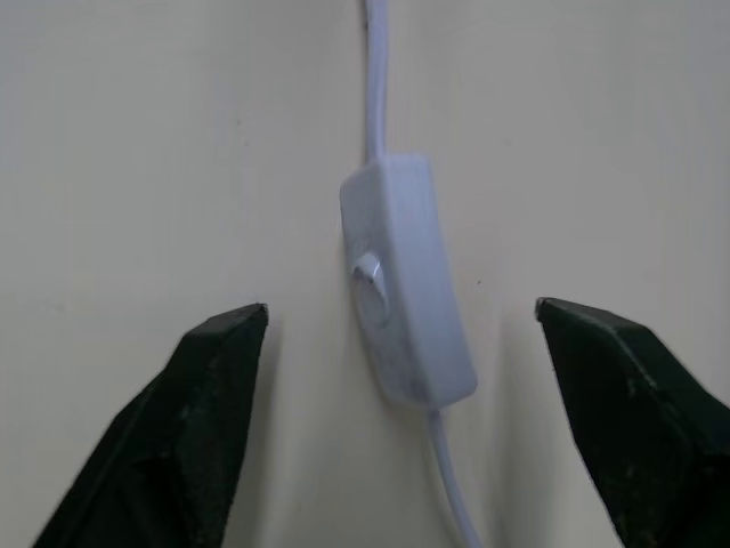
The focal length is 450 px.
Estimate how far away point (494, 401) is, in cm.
13.0
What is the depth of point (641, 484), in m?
0.066
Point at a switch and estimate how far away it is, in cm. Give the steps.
Pixel: (404, 292)
Edge pixels: (375, 159), (430, 407)
Size in the image = √((430 - 375)² + (407 - 159)²) = 254 px
Physical size ≈ 5.6 cm
Depth = focal length · physical size / size in the image = 450 · 5.6 / 254 = 9.9 cm
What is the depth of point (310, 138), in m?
0.130
